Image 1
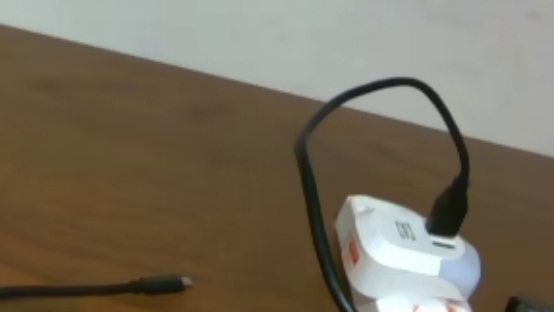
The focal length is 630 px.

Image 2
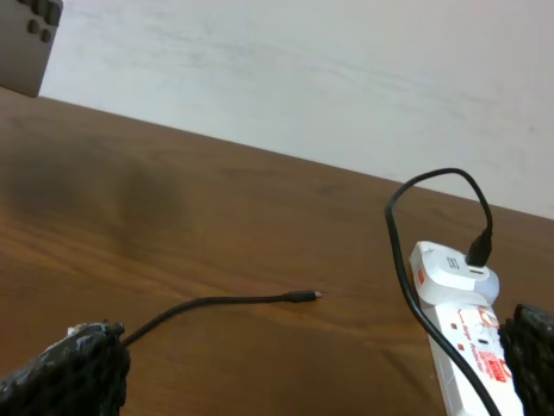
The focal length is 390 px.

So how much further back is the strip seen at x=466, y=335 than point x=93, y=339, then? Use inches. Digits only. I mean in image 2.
8.4
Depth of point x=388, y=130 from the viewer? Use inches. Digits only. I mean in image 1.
24.9
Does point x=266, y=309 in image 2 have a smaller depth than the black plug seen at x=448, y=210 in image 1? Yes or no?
Yes
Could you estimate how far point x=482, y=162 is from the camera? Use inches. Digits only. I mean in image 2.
22.8
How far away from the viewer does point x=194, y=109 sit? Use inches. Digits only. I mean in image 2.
24.4
